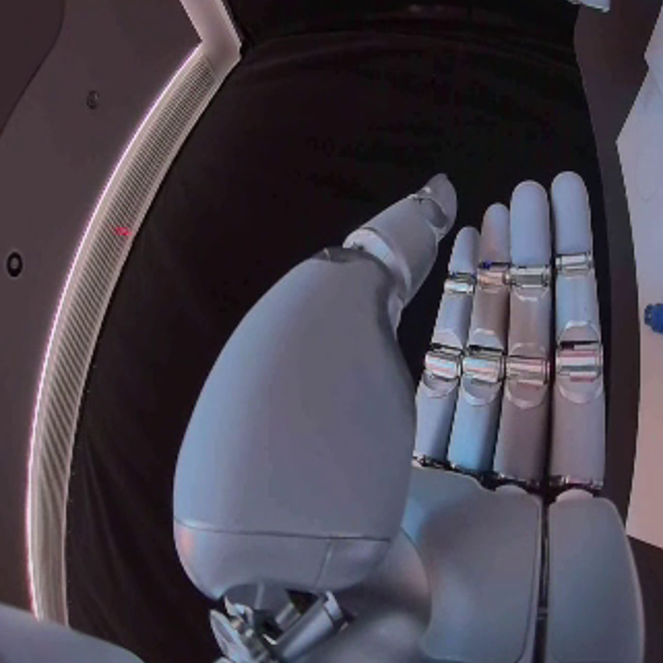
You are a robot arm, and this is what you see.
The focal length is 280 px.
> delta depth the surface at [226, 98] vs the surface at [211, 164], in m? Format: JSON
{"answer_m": 0.197}
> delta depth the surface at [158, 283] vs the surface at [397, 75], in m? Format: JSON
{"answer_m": 0.235}
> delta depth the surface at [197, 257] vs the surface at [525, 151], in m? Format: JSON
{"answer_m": 0.433}
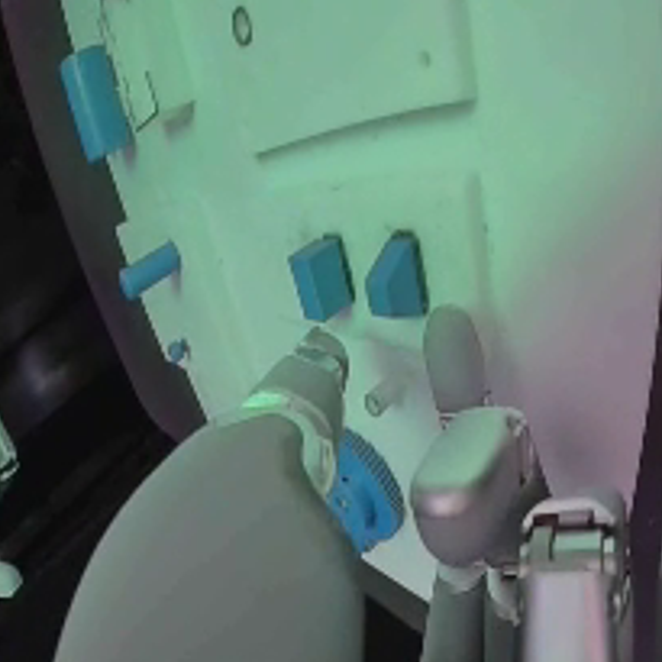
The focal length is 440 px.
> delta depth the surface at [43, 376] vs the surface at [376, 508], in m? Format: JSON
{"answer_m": 0.977}
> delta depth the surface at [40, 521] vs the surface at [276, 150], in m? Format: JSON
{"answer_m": 0.984}
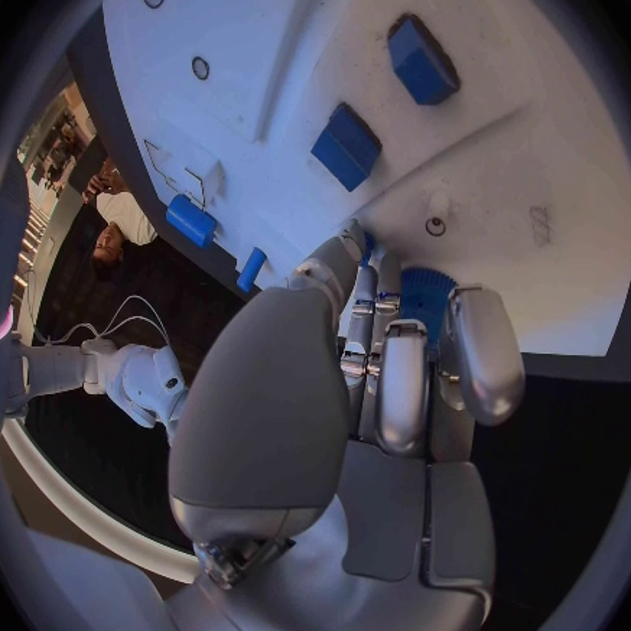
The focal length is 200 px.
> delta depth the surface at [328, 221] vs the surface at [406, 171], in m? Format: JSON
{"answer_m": 0.057}
